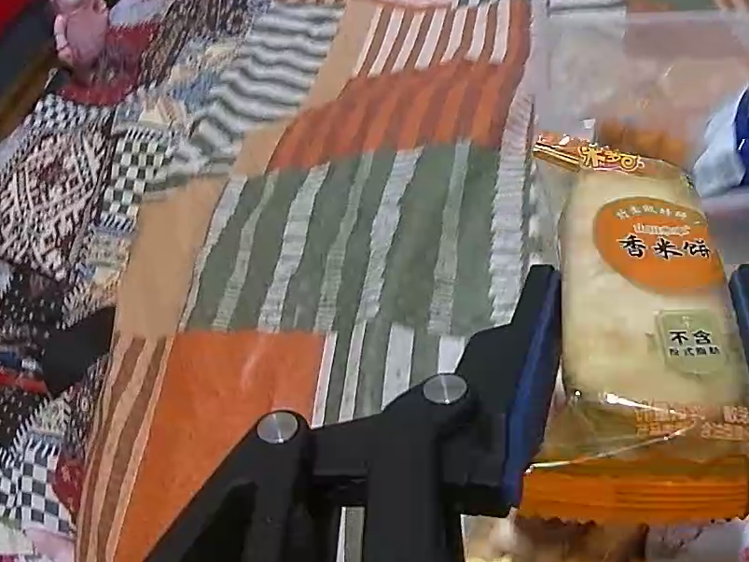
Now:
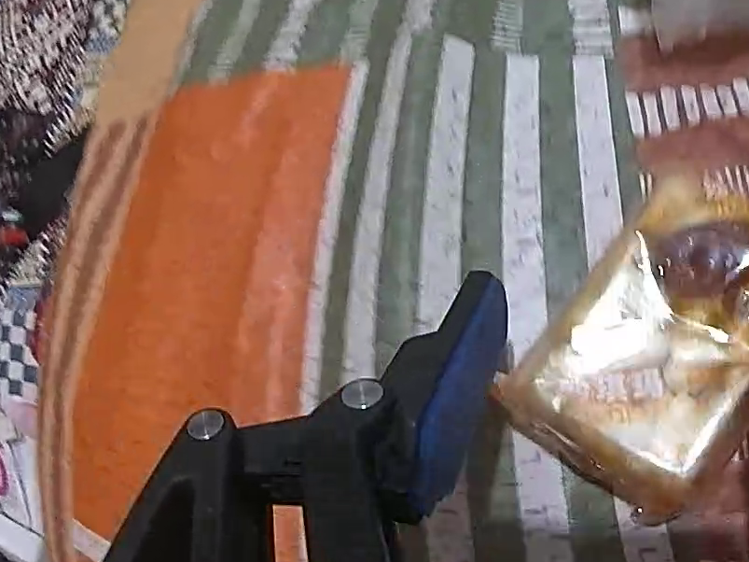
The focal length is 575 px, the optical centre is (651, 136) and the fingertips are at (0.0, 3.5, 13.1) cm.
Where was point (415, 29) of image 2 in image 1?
[368, 315]
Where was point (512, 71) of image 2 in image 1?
[443, 351]
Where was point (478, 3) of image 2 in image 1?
[416, 293]
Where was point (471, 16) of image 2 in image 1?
[411, 305]
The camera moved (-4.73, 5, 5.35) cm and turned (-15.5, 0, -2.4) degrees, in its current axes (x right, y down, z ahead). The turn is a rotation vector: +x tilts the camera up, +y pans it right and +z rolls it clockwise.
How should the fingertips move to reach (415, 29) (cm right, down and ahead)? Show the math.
Same point in image 1: (368, 315)
Lens distortion: too large to triangulate
Depth ≈ 19.8 cm
Right of the camera ≈ -8.7 cm
Down from the camera ≈ -4.0 cm
From the fingertips = (right, down, depth) - fingertips = (-8.7, -4.0, 19.8) - (0.0, 3.5, 13.1) = (-8.7, -7.5, 6.7) cm
Between the fingers? no
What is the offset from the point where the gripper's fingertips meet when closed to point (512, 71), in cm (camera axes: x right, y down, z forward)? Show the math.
Same point in image 1: (443, 351)
Lens distortion: too large to triangulate
Depth ≈ 19.7 cm
Right of the camera ≈ -4.9 cm
Down from the camera ≈ -2.3 cm
From the fingertips = (right, down, depth) - fingertips = (-4.9, -2.3, 19.7) - (0.0, 3.5, 13.1) = (-4.9, -5.8, 6.6) cm
Between the fingers? no
